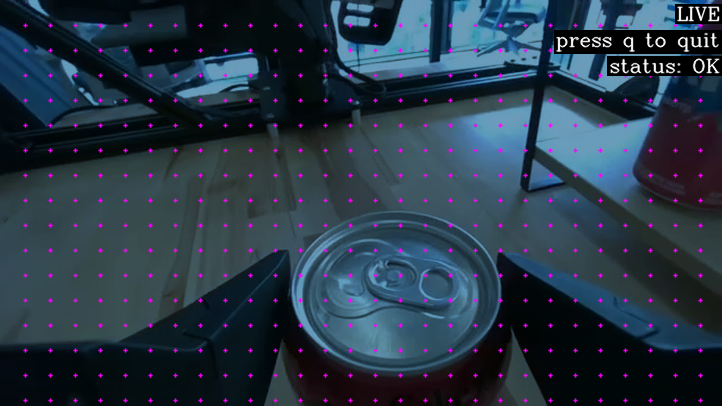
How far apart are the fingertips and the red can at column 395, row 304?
2.0 cm

